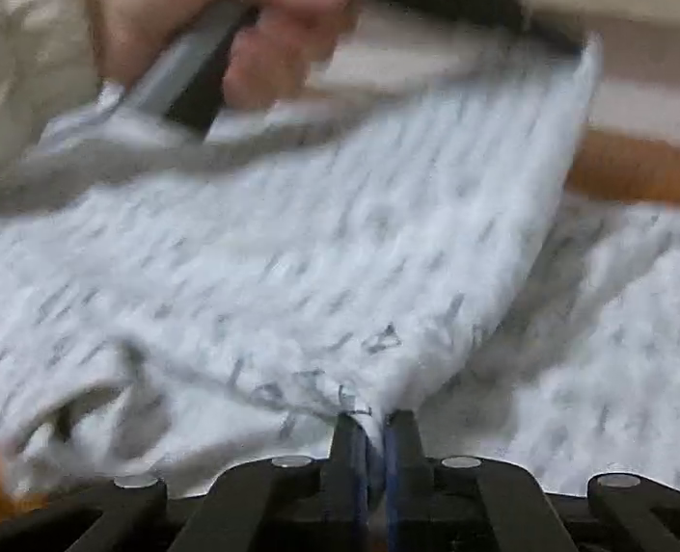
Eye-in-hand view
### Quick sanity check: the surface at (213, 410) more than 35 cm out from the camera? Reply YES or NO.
NO

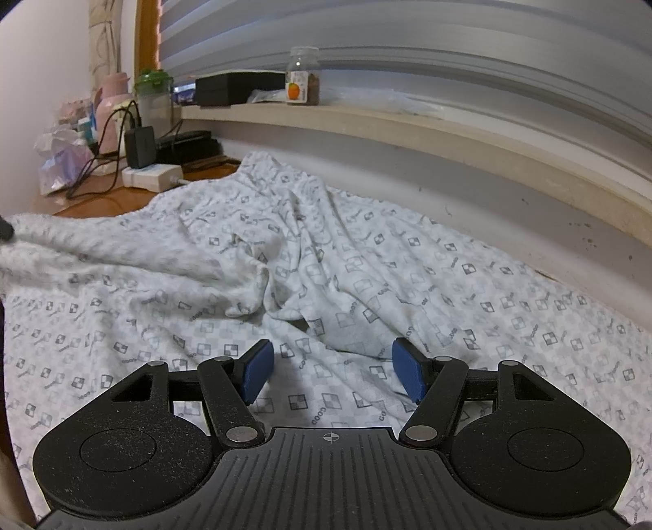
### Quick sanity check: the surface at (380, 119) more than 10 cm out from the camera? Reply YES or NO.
YES

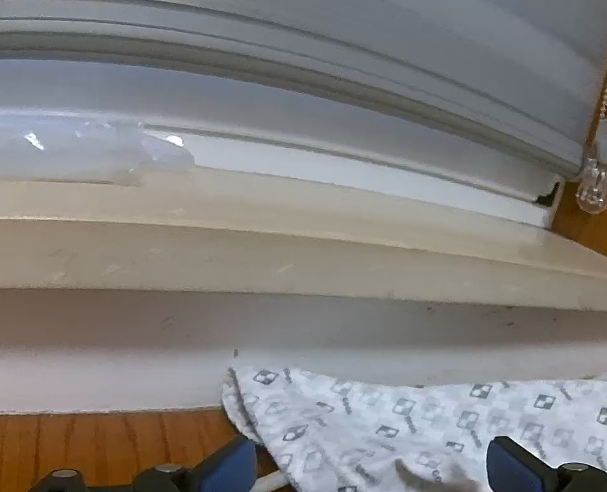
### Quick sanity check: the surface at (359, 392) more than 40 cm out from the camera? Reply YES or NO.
NO

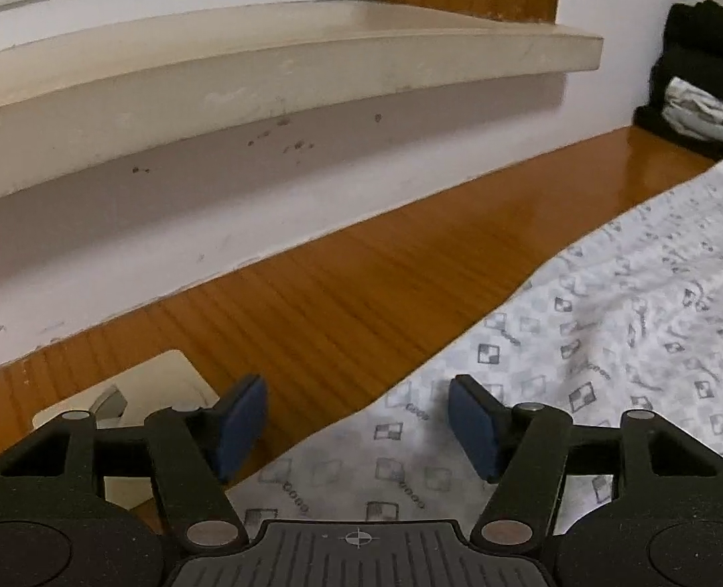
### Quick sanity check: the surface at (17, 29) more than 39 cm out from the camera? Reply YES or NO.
NO

